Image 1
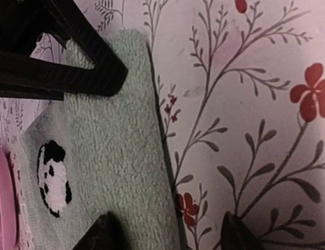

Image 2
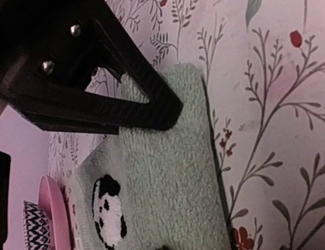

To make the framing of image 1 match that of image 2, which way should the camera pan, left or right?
Left

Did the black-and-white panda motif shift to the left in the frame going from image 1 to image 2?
No

